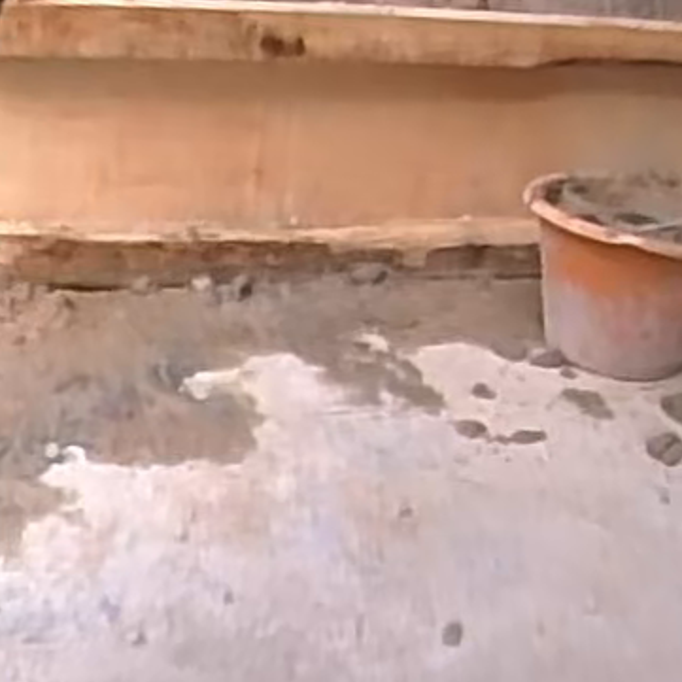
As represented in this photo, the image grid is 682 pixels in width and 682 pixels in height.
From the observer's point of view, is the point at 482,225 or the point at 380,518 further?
the point at 482,225

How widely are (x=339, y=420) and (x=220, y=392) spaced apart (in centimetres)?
12.6

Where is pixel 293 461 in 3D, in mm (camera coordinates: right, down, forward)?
(-42, 108, 1172)

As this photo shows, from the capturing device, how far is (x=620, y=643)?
968mm

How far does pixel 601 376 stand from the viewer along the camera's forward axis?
53.95 inches

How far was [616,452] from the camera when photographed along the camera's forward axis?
4.068ft

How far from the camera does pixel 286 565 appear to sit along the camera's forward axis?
1.031 m

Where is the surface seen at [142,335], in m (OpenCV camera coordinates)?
(-0.201, -0.005, 1.349)

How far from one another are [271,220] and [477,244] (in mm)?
254

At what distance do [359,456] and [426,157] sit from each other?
18.75 inches

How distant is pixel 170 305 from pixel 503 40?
1.528 feet

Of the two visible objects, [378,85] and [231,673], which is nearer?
[231,673]

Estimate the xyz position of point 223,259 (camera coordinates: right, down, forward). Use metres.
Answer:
(-0.130, -0.090, 1.473)

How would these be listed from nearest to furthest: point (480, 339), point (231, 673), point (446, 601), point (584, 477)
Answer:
point (231, 673)
point (446, 601)
point (584, 477)
point (480, 339)

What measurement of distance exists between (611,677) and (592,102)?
0.808 meters

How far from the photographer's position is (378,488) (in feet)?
3.749

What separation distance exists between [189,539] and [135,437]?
17.0cm

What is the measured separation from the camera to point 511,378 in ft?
4.465

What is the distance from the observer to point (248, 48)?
1.374 meters

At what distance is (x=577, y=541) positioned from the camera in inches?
43.19

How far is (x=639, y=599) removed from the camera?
1018 millimetres

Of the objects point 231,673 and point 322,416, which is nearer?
point 231,673

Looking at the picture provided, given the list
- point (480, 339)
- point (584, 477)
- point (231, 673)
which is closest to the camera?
point (231, 673)
